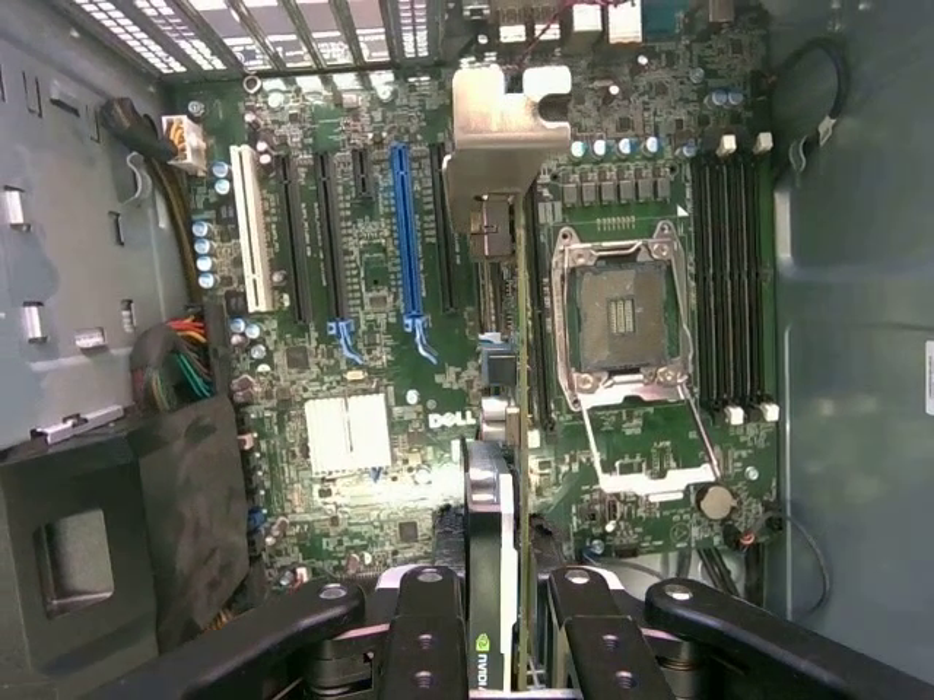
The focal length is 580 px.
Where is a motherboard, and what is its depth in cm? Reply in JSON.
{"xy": [350, 439], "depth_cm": 32.1}
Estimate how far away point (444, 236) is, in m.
0.31
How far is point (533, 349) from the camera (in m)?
0.32
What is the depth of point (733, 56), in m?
0.31
